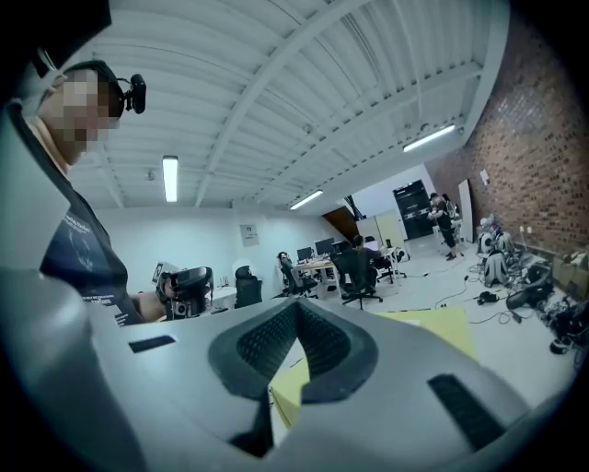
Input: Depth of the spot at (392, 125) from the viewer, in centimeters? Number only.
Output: 190.9
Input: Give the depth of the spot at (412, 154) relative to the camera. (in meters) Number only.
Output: 2.587
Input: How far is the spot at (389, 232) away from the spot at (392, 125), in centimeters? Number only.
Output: 421.7
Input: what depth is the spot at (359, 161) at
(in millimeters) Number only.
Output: 3124
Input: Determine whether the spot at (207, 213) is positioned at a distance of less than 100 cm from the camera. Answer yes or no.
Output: no
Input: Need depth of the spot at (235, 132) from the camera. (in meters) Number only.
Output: 1.621
